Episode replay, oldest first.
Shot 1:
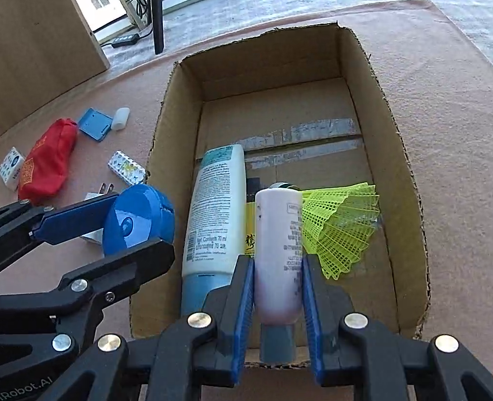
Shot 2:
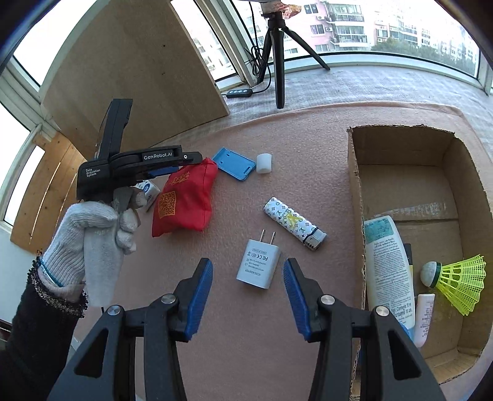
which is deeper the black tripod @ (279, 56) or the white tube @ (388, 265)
black tripod
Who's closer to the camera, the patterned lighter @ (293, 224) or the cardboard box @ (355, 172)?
cardboard box
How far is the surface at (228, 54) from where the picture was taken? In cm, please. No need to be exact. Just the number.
33
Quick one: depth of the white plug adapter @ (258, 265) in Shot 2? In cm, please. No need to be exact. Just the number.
19
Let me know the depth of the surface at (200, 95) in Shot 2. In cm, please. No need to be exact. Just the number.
33
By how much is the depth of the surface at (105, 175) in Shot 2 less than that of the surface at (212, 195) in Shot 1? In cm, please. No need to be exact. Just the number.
7
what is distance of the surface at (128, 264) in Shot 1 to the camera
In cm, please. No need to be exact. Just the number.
12
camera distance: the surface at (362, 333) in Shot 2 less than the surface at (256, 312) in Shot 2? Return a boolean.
True
